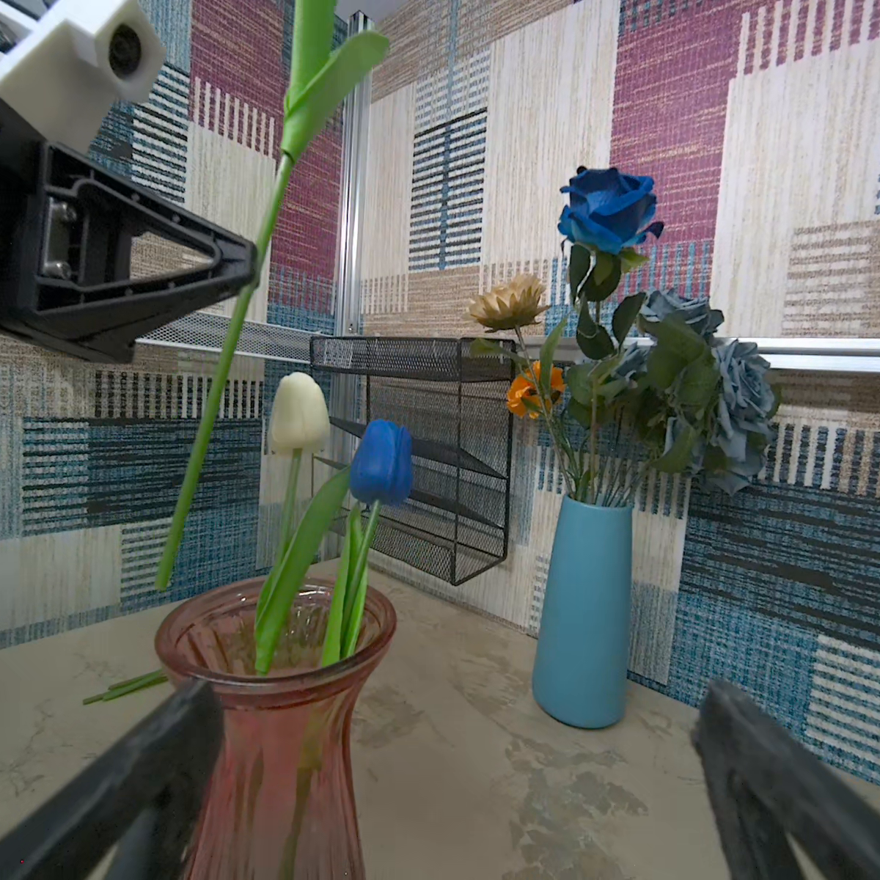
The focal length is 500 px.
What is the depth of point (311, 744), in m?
0.20
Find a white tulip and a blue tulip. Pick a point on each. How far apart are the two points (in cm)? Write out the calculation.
White tulip: at (299, 411), depth: about 27.0 cm
Blue tulip: at (382, 460), depth: about 26.8 cm
Gap across the image: about 5.2 cm
Depth gap = 27.0 - 26.8 = 0.2 cm
Straight-line distance = sqrt(gap across the image^2 + depth gap^2) = sqrt(5.2^2 + 0.2^2) = 5.2 cm
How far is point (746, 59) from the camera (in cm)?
53.7
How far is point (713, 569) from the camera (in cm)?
58.9
